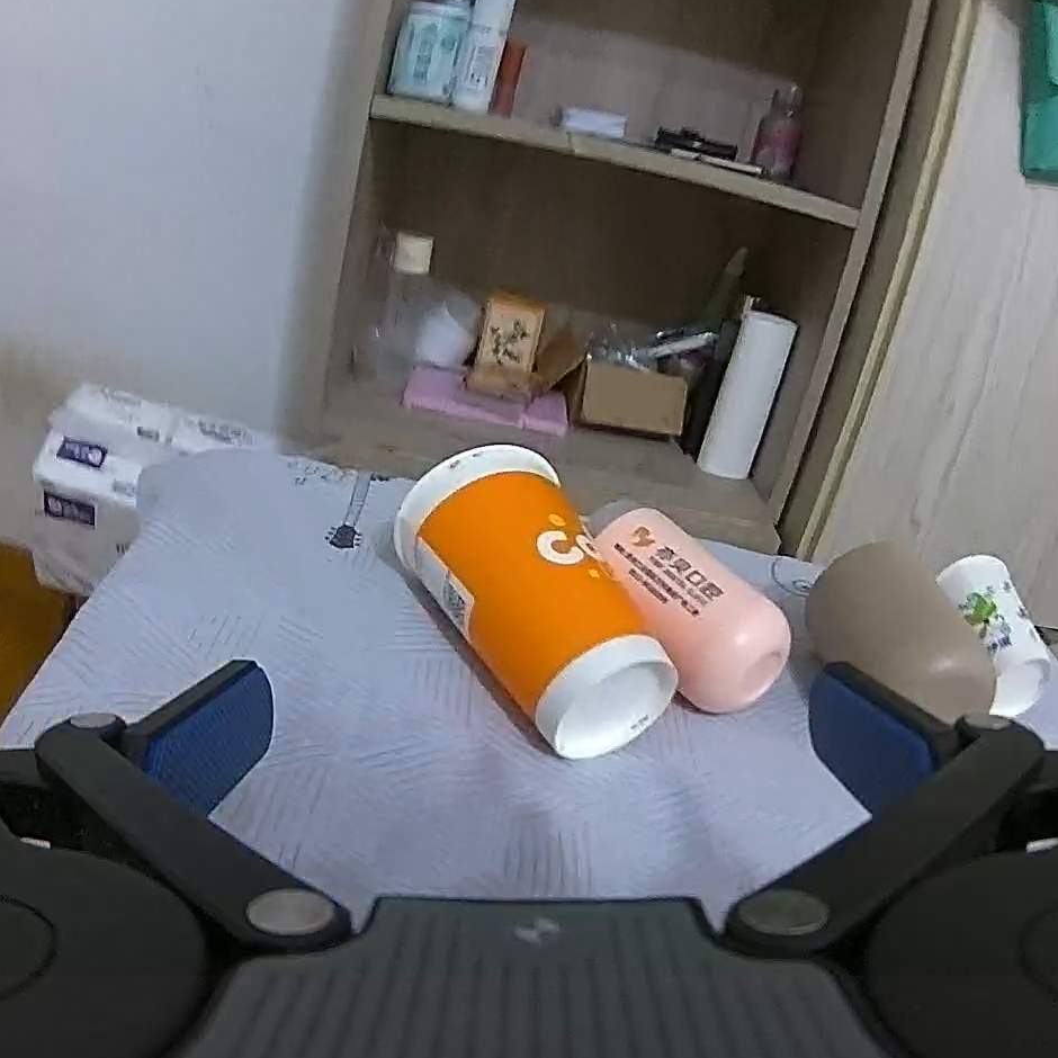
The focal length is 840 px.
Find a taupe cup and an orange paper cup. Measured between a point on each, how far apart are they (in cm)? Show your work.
Taupe cup: at (880, 613), depth ≈ 38.6 cm
Orange paper cup: at (493, 537), depth ≈ 36.7 cm
Offset in the image plane ≈ 19.3 cm
Depth offset = 38.6 − 36.7 = 1.9 cm
Total distance = √(offset in the image plane² + depth offset²) = √(19.3² + 1.9²) = 19.4 cm
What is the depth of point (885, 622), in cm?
37.9
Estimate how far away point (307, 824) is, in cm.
27.5
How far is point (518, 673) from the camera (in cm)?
33.7
